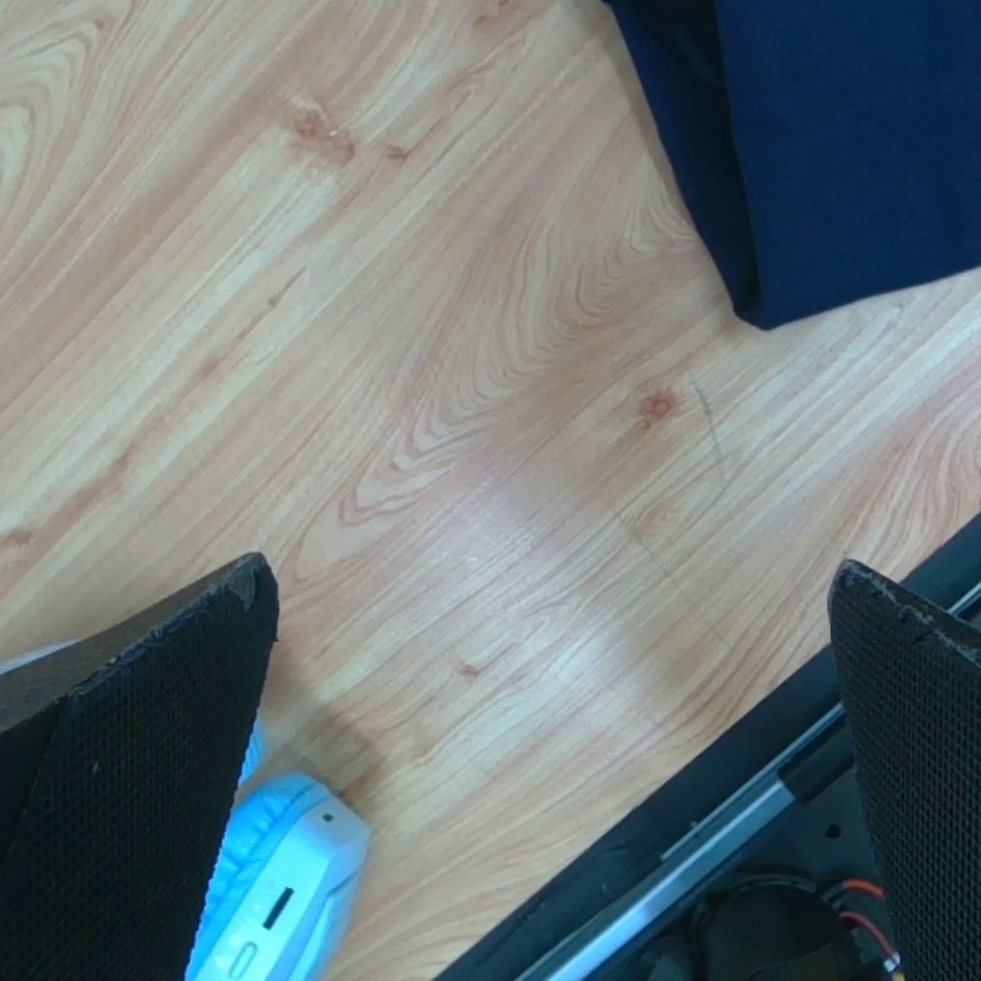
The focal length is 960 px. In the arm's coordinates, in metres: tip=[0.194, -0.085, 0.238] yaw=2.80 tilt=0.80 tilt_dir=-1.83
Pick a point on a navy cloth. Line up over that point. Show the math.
Navy cloth: pixel (943, 86)
Going straight down, the gripper lands at: (603, 464)
Gap right in the picture ≈ 0.124 m
Gap up in the picture ≈ 0.144 m
Picture right, in the arm's axes = (cos(yaw), sin(yaw)) = (cos(2.80), sin(2.80)) = (-0.942, 0.335)
Picture up, in the arm's axes = (-sin(yaw), cos(yaw)) = (-0.335, -0.942)
Move = gap right * picture right + gap up * picture up = 0.124 * (-0.942, 0.335) + 0.144 * (-0.335, -0.942) = (-0.165, -0.094) m
Target = tip + move = (0.194, -0.085) + (-0.165, -0.094) = (0.029, -0.179) m
Length of the move = sqrt((-0.165)^2 + (-0.094)^2) = 0.190 m
Lined up before the move (within 0.02 m)? 0.190 >= 0.02, so no
